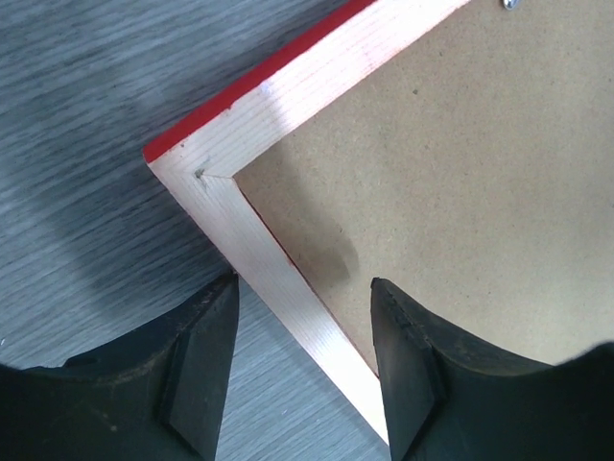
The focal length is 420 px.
### Distance of the surface at (26,20) from the lens? Round it. Write numbers in words.
Ten centimetres

### Range to the surface at (273,30)? Round it. Write numbers in words.
Twelve centimetres

### I need the depth offset of the surface at (611,22) relative to the surface at (68,81), please. Round it. Write numbers in words.
Six centimetres

### Pick the farther one: the surface at (432,202) or the surface at (106,74).
The surface at (432,202)

### dist the surface at (106,74) to the surface at (26,20)? Round it. Write numbers in words.
Two centimetres

### distance from camera to the surface at (380,40)? Round it. Write numbers in words.
Twelve centimetres

